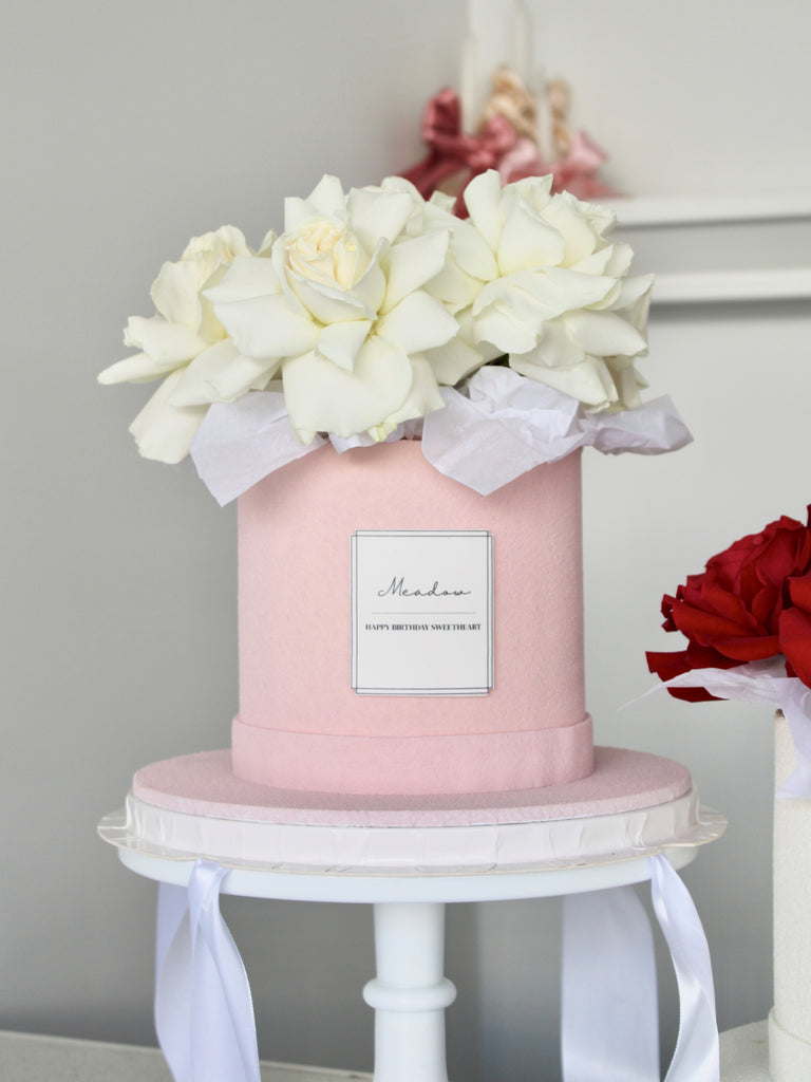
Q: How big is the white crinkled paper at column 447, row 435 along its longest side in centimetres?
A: The physical length of the white crinkled paper at column 447, row 435 comes to roughly 22.5 centimeters.
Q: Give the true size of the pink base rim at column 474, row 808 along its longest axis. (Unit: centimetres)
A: The longest measurement of the pink base rim at column 474, row 808 is around 24.9 centimeters.
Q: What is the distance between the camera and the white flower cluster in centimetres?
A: The depth at the white flower cluster is 85.7 centimeters.
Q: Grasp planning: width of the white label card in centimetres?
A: The estimated width of the white label card is 6.4 centimeters.
